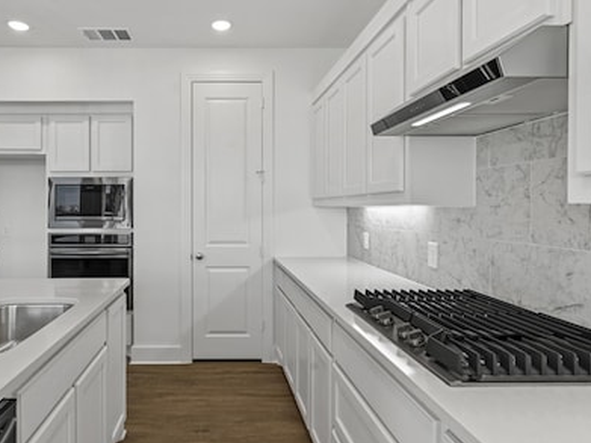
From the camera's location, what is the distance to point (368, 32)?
8.23 feet

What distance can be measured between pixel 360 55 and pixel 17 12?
8.13 ft

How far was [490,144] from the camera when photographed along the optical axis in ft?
7.19

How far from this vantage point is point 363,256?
3.86 metres

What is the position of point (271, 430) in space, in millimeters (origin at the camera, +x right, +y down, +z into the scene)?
(-163, 1266, 2827)

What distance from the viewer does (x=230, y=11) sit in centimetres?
324

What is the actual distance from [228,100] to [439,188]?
2.30 m

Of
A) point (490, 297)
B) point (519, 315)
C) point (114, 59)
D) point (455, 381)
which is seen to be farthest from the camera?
point (114, 59)

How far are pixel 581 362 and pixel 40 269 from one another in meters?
4.58

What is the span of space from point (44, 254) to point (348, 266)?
10.1ft

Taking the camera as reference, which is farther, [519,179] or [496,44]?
[519,179]

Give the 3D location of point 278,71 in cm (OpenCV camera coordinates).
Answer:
(-17, -133, 407)

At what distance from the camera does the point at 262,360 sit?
4052mm

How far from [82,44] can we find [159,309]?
2.42m

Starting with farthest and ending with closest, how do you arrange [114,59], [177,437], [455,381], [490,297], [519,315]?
[114,59], [177,437], [490,297], [519,315], [455,381]

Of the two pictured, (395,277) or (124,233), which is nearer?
(395,277)

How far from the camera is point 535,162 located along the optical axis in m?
1.90

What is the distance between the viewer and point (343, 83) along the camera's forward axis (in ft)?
9.98

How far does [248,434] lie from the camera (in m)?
2.75

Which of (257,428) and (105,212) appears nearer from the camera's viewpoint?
(257,428)

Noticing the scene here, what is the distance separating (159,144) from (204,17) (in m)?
1.16

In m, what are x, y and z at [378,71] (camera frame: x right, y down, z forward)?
(0.40, -0.76, 2.40)

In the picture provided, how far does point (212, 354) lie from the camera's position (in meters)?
4.01
